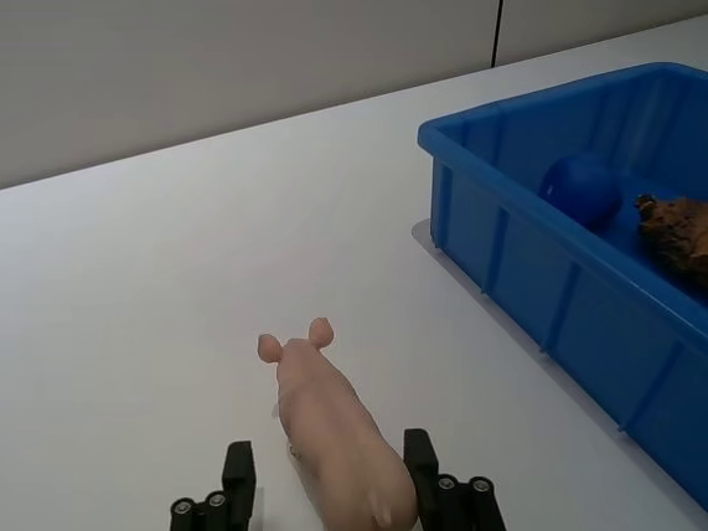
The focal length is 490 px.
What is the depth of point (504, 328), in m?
0.247
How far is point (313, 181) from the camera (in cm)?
37.3
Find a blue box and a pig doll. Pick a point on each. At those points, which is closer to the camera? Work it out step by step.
Blue box: pixel (618, 323), depth ≈ 18.0 cm
Pig doll: pixel (365, 490), depth ≈ 15.2 cm
Compare the depths: 15.2 < 18.0
Answer: pig doll
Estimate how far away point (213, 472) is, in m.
0.203
